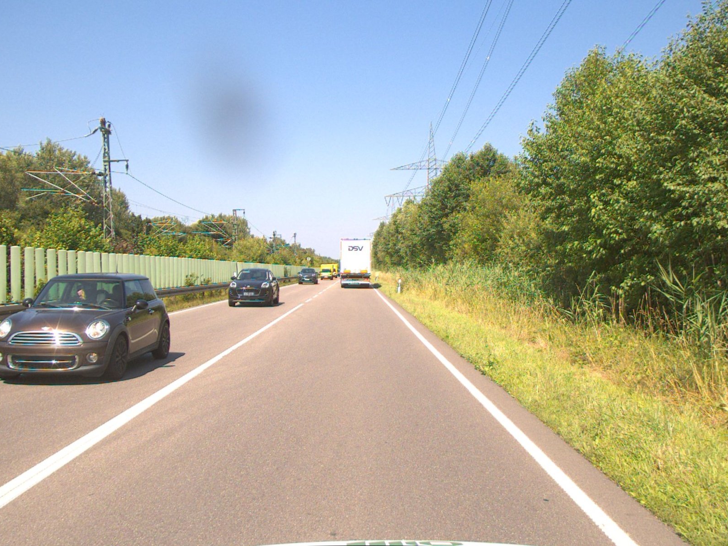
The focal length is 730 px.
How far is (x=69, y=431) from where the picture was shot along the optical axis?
7.02m

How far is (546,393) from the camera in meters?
8.66

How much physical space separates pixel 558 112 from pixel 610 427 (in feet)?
57.5

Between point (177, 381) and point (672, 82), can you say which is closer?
point (177, 381)

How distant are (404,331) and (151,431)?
1207 centimetres

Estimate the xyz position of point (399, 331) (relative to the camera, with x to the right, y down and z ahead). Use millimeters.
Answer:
(907, 1420, 18668)

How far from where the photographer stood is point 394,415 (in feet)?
26.1

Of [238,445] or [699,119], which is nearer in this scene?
[238,445]

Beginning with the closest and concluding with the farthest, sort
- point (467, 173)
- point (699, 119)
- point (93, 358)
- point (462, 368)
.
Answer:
point (93, 358), point (462, 368), point (699, 119), point (467, 173)

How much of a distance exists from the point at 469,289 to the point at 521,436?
64.8 feet

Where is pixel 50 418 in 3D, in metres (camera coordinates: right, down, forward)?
(-3.28, 1.45, 7.71)

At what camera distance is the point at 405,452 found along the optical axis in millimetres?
6501

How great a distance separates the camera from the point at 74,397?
8871mm

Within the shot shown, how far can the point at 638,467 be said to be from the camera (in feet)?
18.2

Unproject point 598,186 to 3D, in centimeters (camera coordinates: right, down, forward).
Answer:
(617, -216, 1932)

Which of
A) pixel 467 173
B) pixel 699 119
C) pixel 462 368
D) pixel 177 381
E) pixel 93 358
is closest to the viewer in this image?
pixel 177 381

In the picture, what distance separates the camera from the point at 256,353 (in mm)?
13745

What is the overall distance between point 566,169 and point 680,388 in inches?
474

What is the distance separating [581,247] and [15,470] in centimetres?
1839

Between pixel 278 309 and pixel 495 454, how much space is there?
22245 mm

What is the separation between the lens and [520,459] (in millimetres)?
6088

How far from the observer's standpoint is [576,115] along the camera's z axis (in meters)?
21.8

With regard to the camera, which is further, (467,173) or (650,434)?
(467,173)
